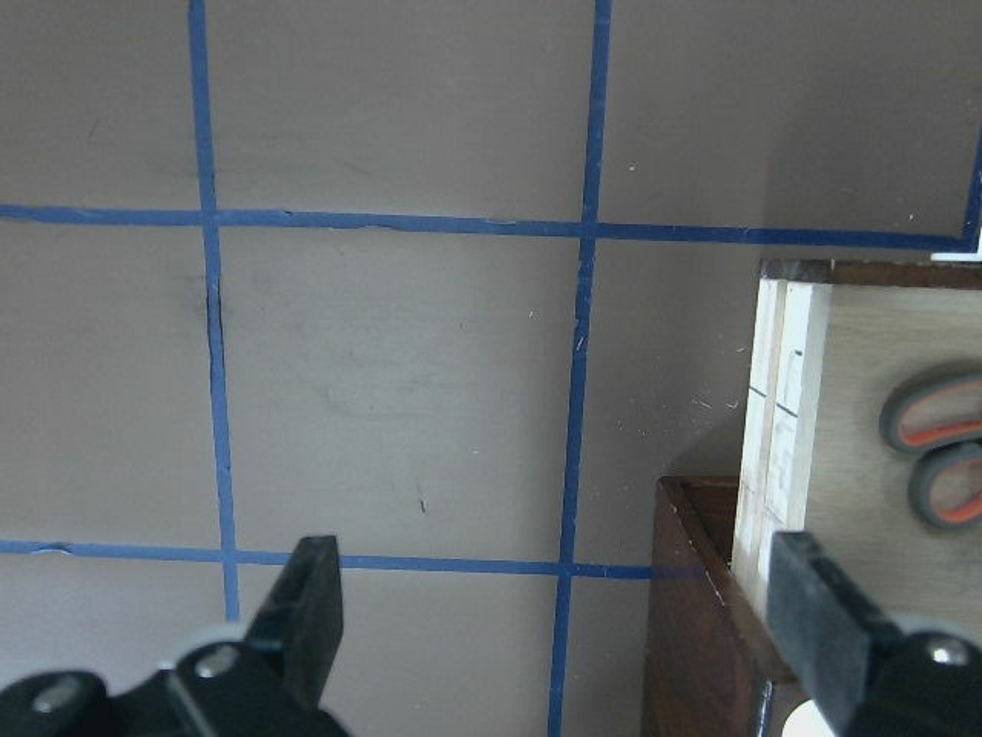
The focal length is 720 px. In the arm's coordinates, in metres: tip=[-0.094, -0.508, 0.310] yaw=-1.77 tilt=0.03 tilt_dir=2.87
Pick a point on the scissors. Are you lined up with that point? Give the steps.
Scissors: at (929, 418)
Going straight down, the gripper lands at: (532, 315)
Error right in the image ≈ 0.187 m
Error up in the image ≈ -0.032 m
Image right, in the arm's axes = (cos(yaw), sin(yaw)) = (cos(-1.77), sin(-1.77)) = (-0.198, -0.980)
Image up, in the arm's axes = (-sin(yaw), cos(yaw)) = (0.980, -0.198)
Move = error right * image right + error up * image up = 0.187 * (-0.198, -0.980) + (-0.032) * (0.980, -0.198) = (-0.068, -0.177) m
New position = tip + move = (-0.094, -0.508) + (-0.068, -0.177) = (-0.162, -0.685) m
Length of the move = sqrt((-0.068)^2 + (-0.177)^2) = 0.190 m
Lined up (within 0.02 m)? 0.190 >= 0.02, so no
